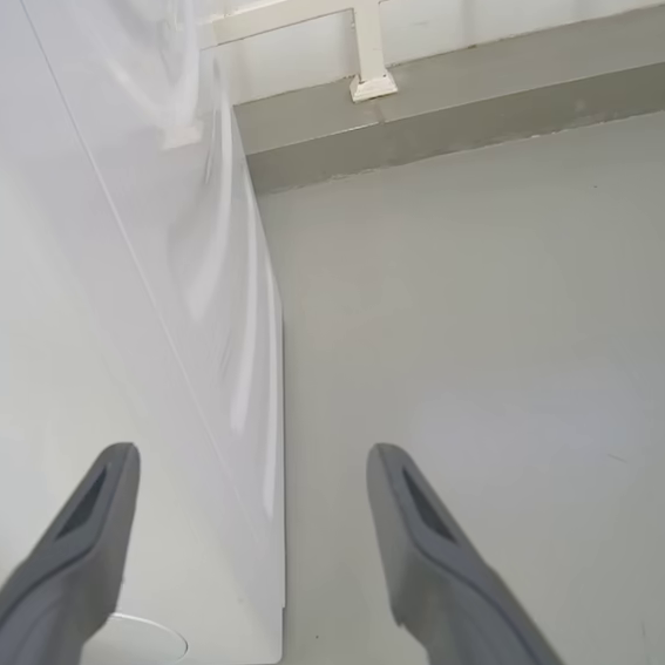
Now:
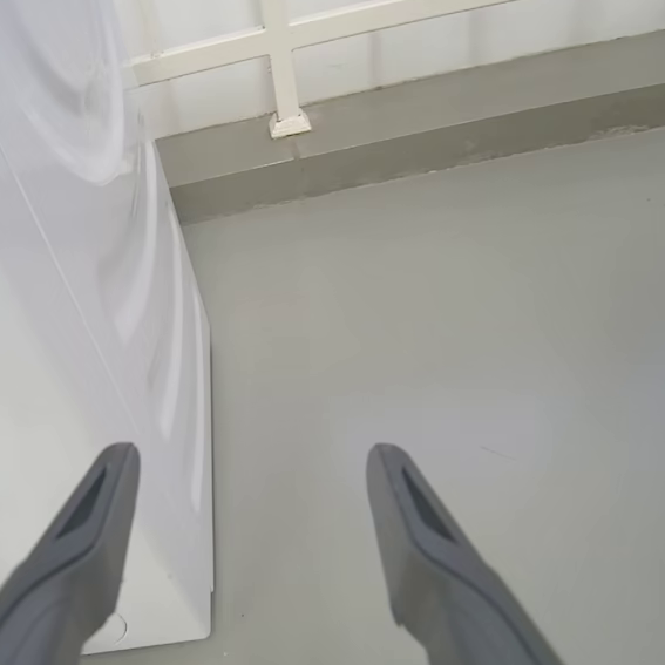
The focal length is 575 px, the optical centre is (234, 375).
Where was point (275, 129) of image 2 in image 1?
[356, 92]
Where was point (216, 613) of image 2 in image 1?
[288, 633]
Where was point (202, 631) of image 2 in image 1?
[273, 653]
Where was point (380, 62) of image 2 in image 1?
[474, 18]
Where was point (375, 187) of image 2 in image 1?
[467, 155]
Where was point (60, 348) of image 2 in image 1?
[119, 326]
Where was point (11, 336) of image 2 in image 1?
[55, 307]
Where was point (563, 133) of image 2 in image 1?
out of view
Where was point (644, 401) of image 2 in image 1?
out of view
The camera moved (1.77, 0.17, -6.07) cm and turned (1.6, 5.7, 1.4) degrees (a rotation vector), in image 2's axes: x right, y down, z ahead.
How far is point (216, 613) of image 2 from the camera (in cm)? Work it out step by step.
Same point in image 1: (288, 633)
Lens distortion: small
Without the rotation = (288, 633) rotated by (-1.6, -5.7, -1.4) degrees = (237, 650)
Shift in y = 650 - 613 = 37 px
Pixels from centre = 650 - 375 = 275 px
Depth = (focal length * move down - pixels from centre * move ahead) / shift = (575 * 0.17 - 275 * (-6.07)) / 37 = (97.75 - (-1669.25)) / 37 = 1767 / 37 = 47.8 cm
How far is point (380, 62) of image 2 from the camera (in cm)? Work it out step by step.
Same point in image 1: (474, 18)
Lens distortion: too large to triangulate
Depth ≈ 97.7 cm
